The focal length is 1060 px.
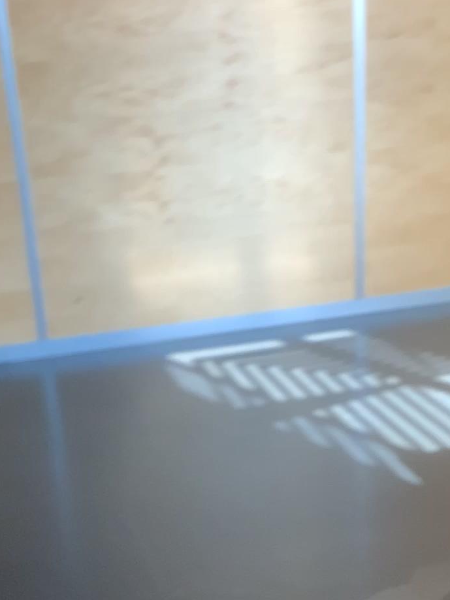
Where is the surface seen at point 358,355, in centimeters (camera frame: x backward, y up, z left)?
(-495, -26, -62)

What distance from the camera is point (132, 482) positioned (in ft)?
11.9

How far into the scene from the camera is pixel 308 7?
5042mm

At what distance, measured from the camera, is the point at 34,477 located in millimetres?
3722

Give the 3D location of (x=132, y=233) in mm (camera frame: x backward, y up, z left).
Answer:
(-5057, 312, 436)

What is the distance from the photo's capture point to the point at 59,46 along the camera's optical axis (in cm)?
477

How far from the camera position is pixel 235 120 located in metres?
5.06

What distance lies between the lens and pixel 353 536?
317cm

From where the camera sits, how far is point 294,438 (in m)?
3.90

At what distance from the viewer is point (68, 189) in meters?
4.93

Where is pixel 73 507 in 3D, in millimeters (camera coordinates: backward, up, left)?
(-3472, -687, 503)

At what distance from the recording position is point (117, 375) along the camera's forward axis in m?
4.77
